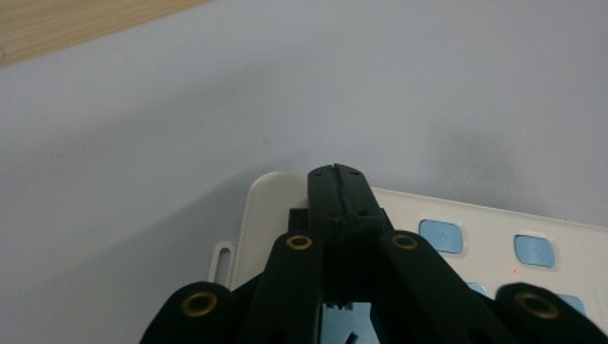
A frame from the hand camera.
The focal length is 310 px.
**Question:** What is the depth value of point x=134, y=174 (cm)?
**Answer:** Around 13.4 cm.

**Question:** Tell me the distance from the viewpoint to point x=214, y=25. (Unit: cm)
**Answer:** Around 16.9 cm.

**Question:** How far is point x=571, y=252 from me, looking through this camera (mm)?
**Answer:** Around 129 mm.

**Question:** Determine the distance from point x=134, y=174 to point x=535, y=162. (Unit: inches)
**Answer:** Around 8.5 in.

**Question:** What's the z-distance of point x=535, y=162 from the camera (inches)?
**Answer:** Around 7.2 in.

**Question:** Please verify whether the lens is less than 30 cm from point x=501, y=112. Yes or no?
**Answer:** Yes.

